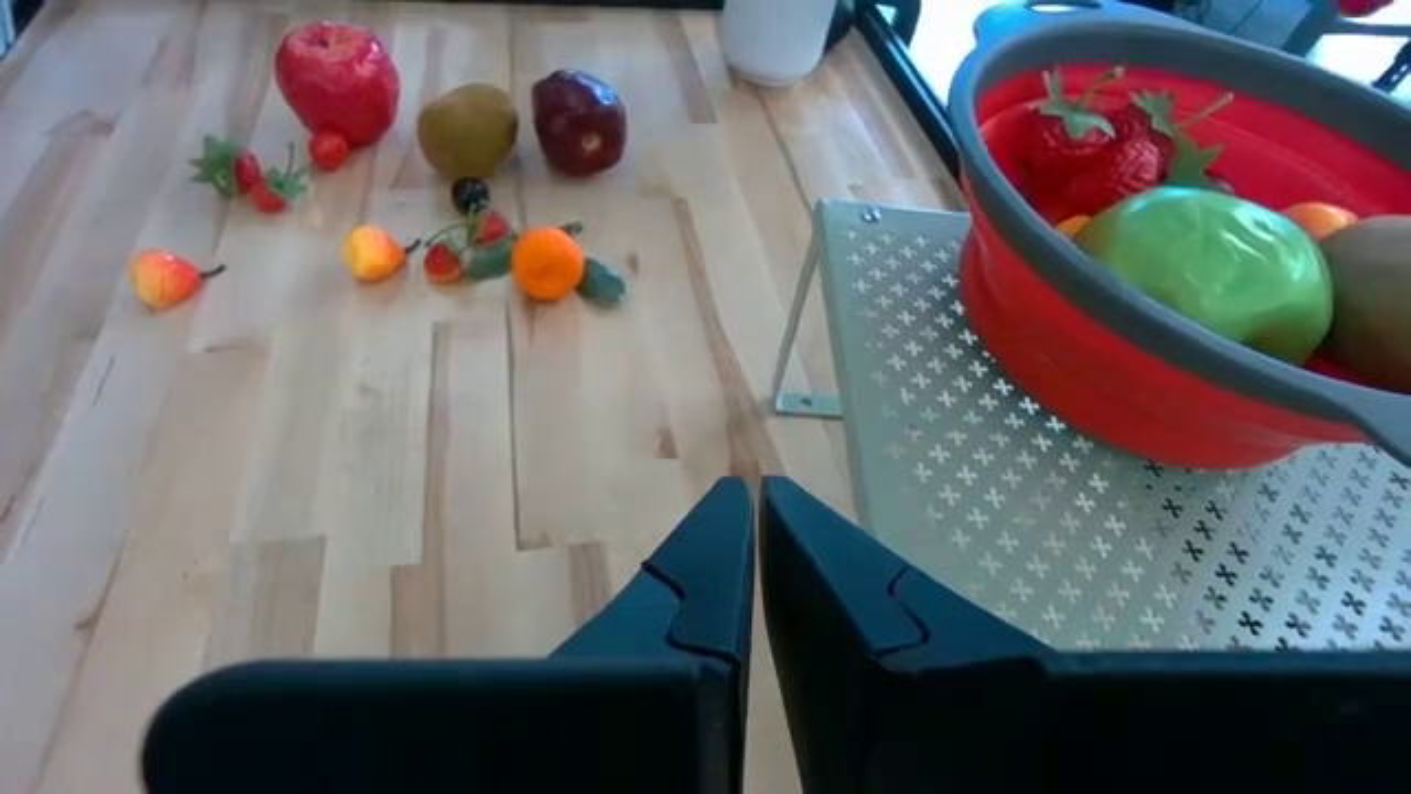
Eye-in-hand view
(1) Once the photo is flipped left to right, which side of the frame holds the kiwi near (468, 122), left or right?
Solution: Right.
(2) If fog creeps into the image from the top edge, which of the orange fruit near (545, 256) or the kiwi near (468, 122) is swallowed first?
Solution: The kiwi.
